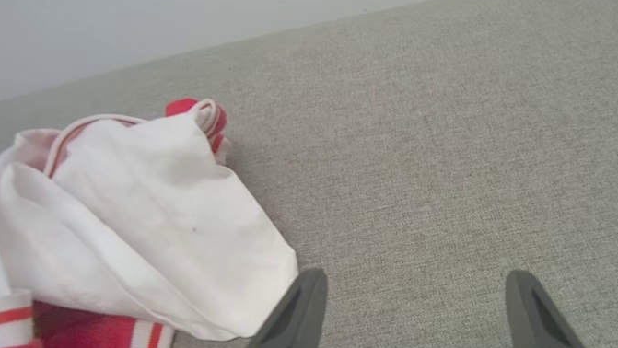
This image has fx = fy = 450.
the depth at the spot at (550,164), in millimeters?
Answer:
It's 198 millimeters away.
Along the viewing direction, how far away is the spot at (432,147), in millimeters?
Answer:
Close to 228 millimeters.
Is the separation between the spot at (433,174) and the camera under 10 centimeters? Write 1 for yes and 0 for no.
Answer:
0
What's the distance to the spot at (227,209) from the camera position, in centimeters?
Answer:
It's about 19.4 centimeters away.
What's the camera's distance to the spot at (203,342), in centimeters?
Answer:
Roughly 18.8 centimeters.
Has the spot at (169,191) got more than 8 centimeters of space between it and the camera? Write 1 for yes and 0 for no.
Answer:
1
